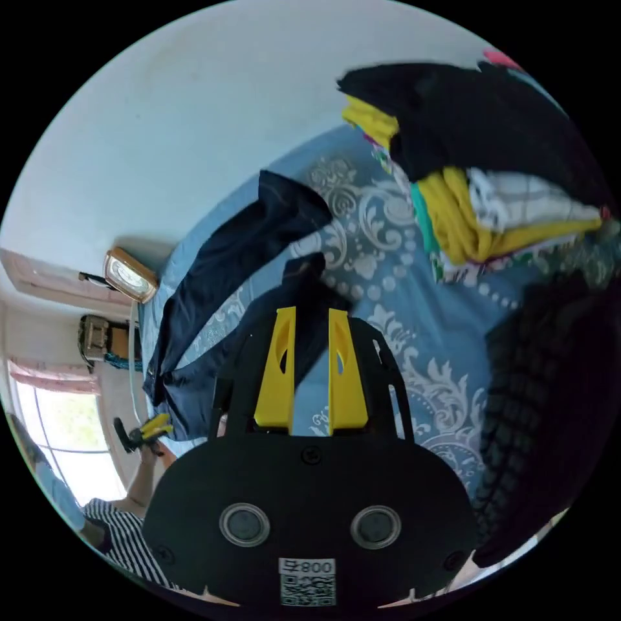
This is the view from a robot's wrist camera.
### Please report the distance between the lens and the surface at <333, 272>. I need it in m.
0.29 m

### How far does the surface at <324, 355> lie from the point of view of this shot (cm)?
28 cm

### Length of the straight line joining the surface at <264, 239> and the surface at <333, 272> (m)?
0.18 m

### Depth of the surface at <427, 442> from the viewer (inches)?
7 in

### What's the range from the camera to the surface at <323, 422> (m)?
0.26 m

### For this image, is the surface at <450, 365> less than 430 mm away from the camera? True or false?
true

